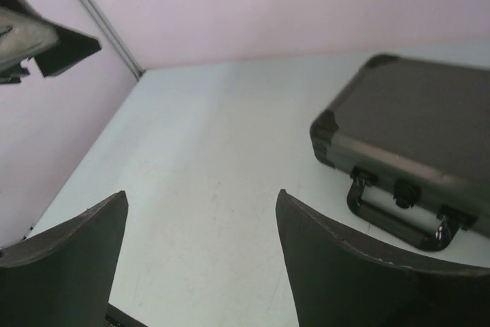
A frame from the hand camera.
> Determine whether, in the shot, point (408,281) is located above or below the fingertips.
In the shot, point (408,281) is below the fingertips.
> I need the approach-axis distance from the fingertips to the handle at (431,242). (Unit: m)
0.079 m or so.
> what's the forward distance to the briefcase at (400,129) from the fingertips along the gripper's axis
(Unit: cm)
21.6 cm ahead.
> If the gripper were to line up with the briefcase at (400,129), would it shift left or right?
My answer: right.
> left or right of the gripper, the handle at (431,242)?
Right.
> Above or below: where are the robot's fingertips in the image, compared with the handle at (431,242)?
The robot's fingertips appear above the handle at (431,242) in the image.
